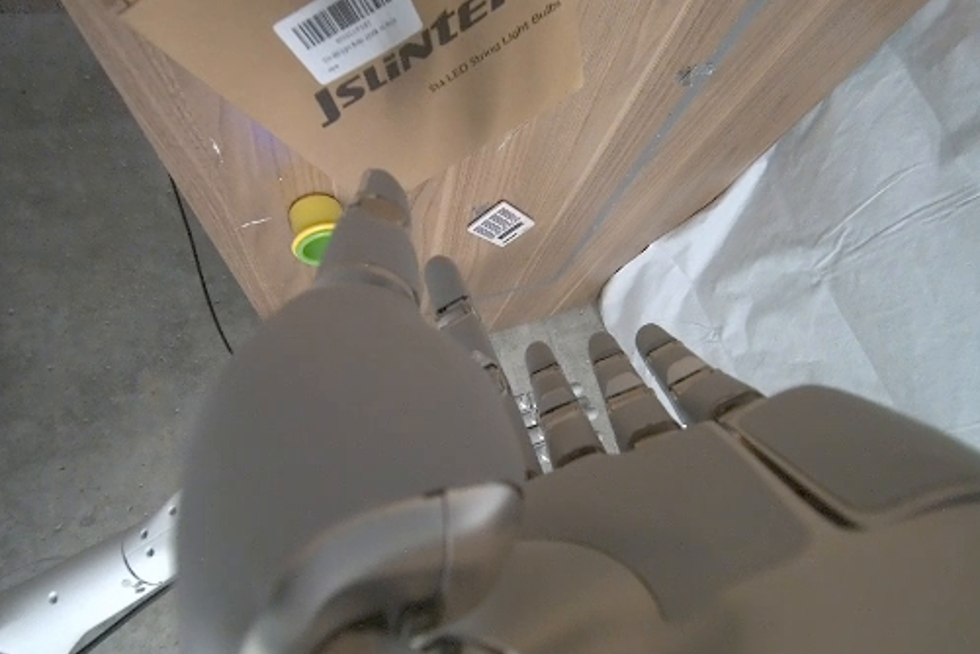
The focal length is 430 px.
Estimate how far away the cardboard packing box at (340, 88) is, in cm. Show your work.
True span ≈ 18.0 cm
Opposite edges: (210, 88), (578, 88)
Span in pixels = 578 − 210 = 368 px
Distance = focal length × true span ÷ span in pixels = 430 × 18.0 ÷ 368 = 21.0 cm
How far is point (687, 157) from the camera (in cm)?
57.0
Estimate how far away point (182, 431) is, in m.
0.764
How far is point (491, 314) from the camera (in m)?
0.856
